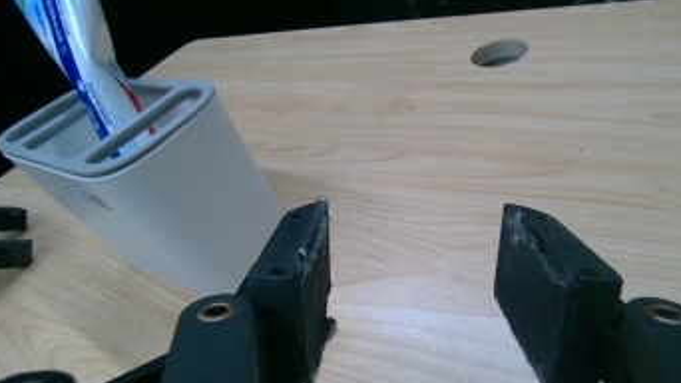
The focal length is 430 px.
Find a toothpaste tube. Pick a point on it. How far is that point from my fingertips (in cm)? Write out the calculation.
Where the fingertips would meet: at (413, 256), depth ≈ 11.2 cm
Toothpaste tube: at (58, 6), depth ≈ 22.3 cm
Forward = object depth − fingertip depth = 22.3 − 11.2 = 11.1 cm
Right of the fingertips ≈ -17.6 cm
Down from the fingertips ≈ -12.2 cm
Straight-line distance = √(forward² + right² + down²) = √(11.1² + (-17.6)² + (-12.2)²) = 24.1 cm
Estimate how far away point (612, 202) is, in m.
0.237
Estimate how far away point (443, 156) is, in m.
0.308
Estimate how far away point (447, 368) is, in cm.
19.9
